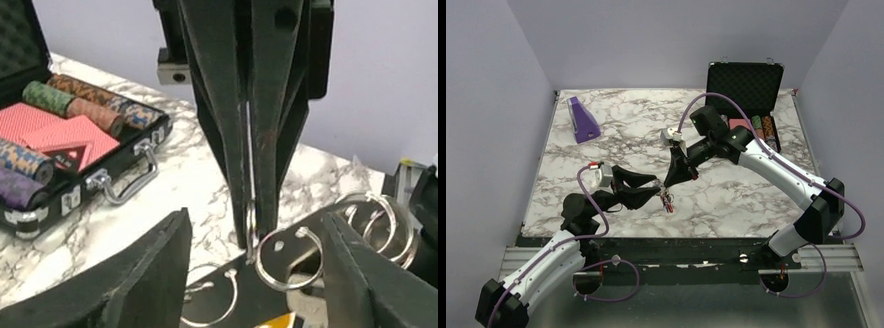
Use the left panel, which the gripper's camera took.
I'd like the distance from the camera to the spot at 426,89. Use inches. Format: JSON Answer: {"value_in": 29.3}
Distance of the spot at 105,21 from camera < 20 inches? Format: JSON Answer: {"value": false}
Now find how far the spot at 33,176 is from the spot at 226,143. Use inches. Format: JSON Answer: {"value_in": 16.4}
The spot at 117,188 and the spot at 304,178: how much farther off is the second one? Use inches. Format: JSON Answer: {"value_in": 4.2}
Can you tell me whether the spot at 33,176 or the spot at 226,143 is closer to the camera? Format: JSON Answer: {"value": "spot at 226,143"}
